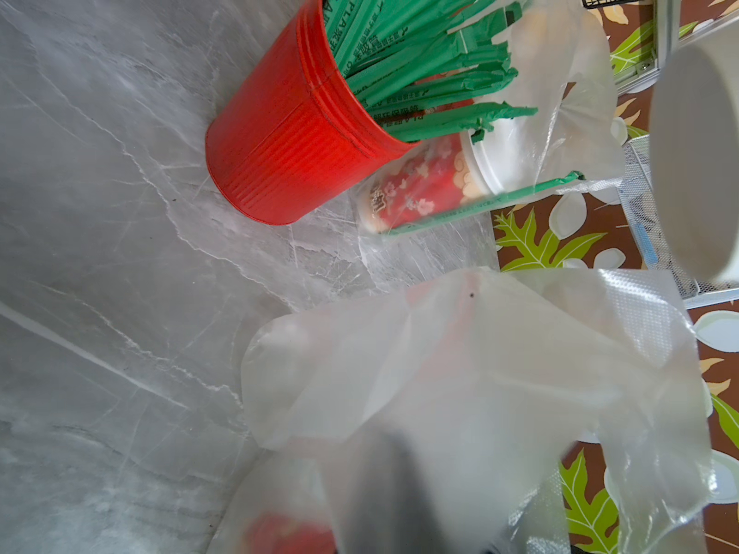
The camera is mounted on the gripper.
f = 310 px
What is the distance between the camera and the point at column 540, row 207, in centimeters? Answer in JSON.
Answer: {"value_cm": 73.2}
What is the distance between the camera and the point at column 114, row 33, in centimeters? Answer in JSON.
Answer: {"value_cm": 23.6}
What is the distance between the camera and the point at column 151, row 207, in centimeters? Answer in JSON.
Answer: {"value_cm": 23.0}
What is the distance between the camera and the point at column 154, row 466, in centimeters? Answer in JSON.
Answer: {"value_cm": 20.2}
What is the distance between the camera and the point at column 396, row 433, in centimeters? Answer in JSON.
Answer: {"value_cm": 15.4}
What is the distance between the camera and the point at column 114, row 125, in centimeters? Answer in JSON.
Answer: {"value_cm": 22.4}
